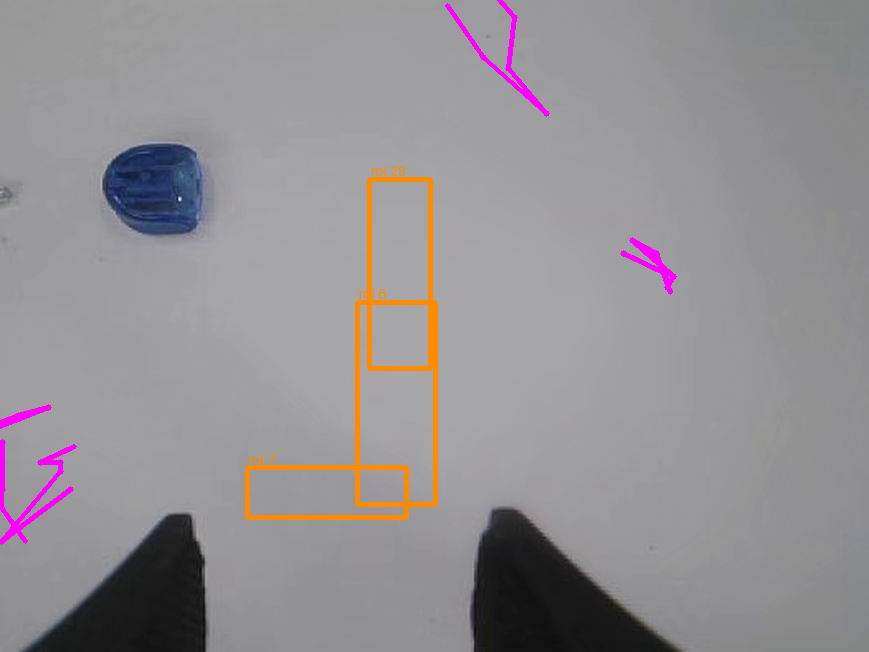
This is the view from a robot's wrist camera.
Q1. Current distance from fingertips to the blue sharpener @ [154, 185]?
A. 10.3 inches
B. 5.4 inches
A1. A.

